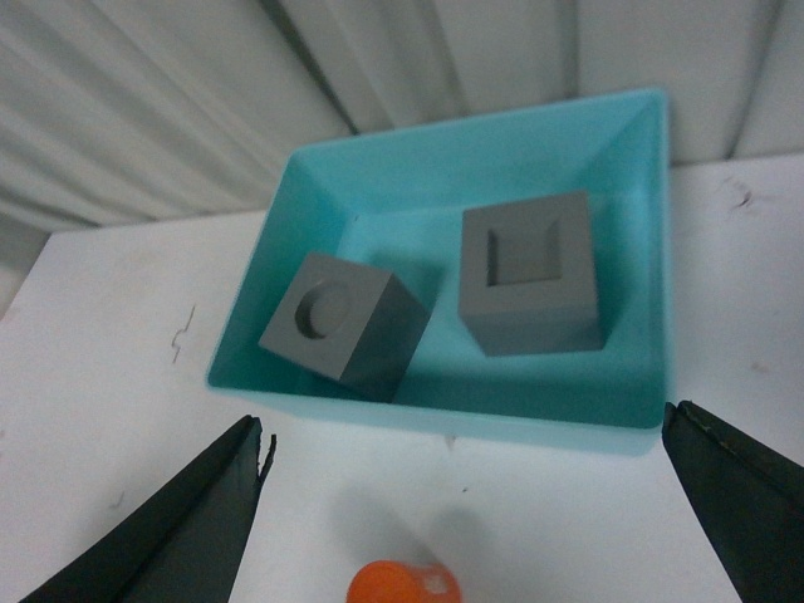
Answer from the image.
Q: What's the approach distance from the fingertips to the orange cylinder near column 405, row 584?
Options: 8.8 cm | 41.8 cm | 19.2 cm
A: 8.8 cm
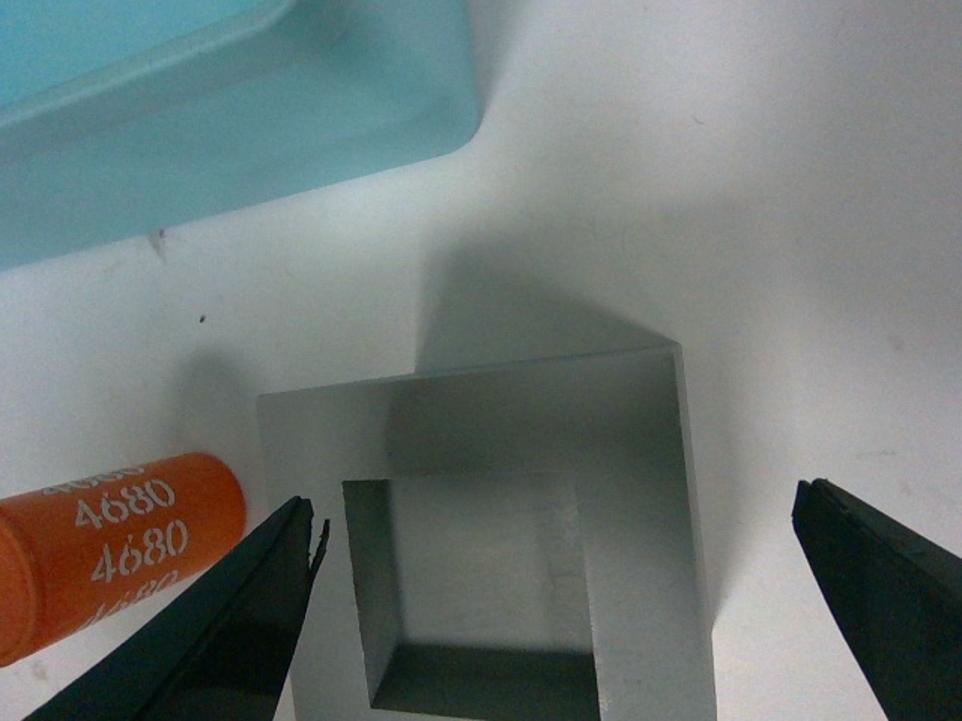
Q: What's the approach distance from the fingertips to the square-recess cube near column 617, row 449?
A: 1.1 cm.
